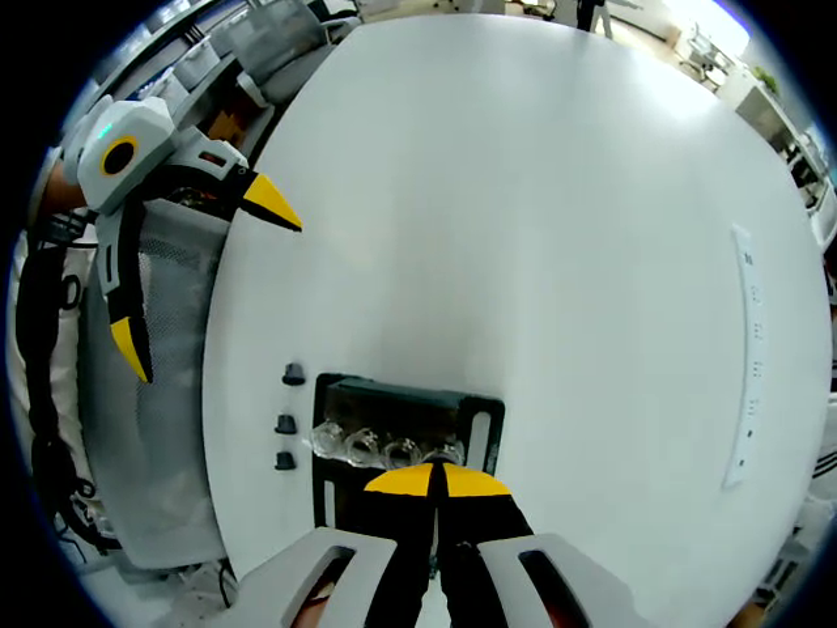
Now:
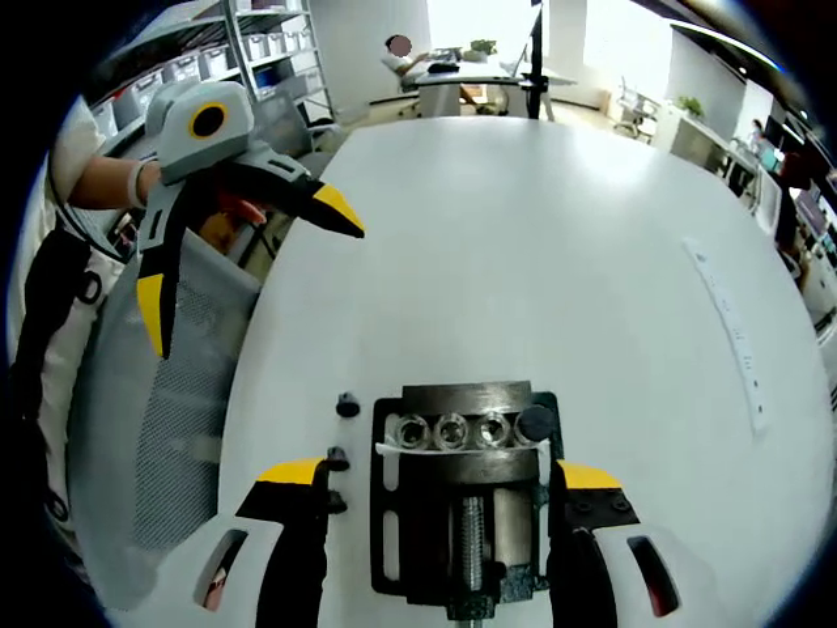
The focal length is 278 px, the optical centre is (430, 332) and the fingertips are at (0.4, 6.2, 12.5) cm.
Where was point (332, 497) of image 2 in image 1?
[283, 457]
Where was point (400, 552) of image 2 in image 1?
[334, 514]
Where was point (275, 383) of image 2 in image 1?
[238, 342]
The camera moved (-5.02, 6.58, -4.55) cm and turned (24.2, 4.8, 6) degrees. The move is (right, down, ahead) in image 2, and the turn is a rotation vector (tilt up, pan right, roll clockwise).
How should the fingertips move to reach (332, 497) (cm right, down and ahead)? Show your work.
In image 1: (283, 457)
Lens distortion: too large to triangulate
Depth ≈ 16.4 cm
Right of the camera ≈ -7.0 cm
Down from the camera ≈ 11.7 cm
From the fingertips = (right, down, depth) − fingertips = (-7.0, 11.7, 16.4) − (0.4, 6.2, 12.5) = (-7.4, 5.5, 3.9) cm
Between the fingers? no
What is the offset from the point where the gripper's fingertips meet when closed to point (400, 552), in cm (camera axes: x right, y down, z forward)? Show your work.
In image 1: (334, 514)
Lens distortion: too large to triangulate
Depth ≈ 14.0 cm
Right of the camera ≈ -2.0 cm
Down from the camera ≈ 14.5 cm
From the fingertips = (right, down, depth) − fingertips = (-2.0, 14.5, 14.0) − (0.4, 6.2, 12.5) = (-2.4, 8.3, 1.5) cm
Between the fingers? no
